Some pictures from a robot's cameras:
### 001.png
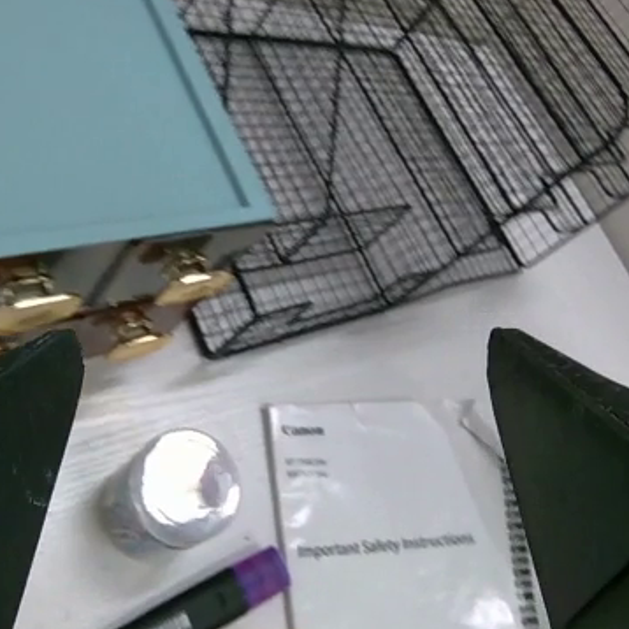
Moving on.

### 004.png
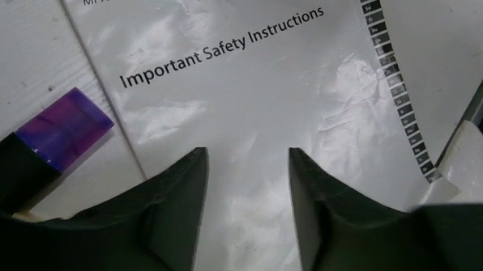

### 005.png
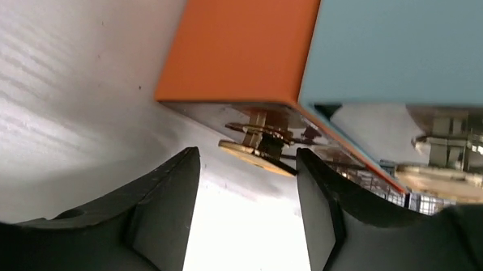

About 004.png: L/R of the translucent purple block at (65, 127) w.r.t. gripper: Left.
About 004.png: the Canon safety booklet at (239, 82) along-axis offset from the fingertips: 6.3cm.
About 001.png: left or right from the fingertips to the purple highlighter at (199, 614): Left.
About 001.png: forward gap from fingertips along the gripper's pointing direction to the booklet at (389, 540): 6.8cm.
